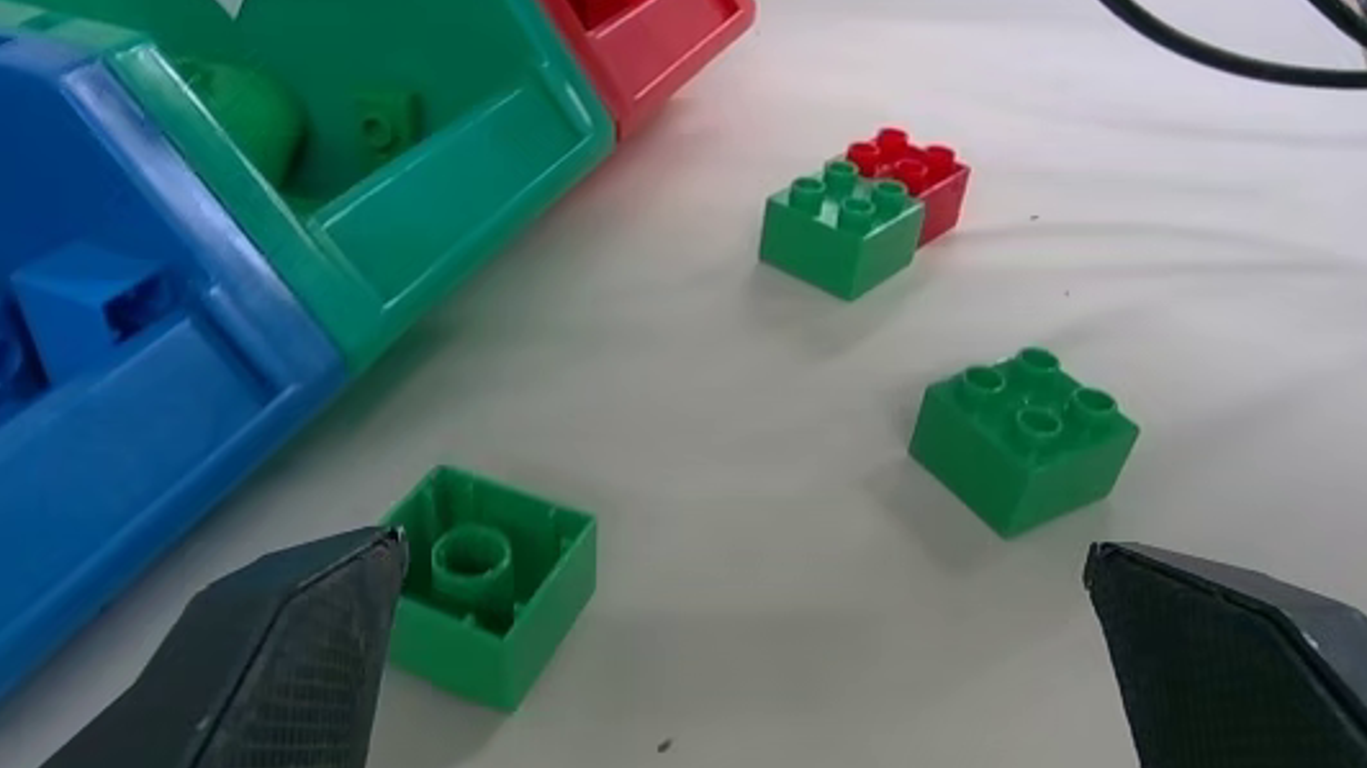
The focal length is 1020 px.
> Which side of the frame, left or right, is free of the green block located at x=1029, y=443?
left
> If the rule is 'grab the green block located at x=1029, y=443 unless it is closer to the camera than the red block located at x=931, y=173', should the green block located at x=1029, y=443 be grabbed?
no
